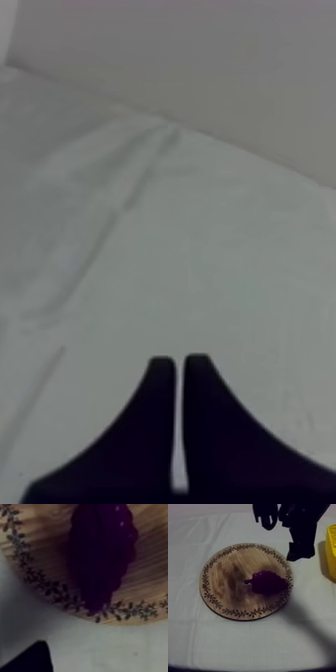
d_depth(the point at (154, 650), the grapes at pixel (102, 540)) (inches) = 3
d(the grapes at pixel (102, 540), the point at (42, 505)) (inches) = 3
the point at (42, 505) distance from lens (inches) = 11
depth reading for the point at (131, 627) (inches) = 13
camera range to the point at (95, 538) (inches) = 10
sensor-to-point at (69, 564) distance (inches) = 12
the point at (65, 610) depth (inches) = 12
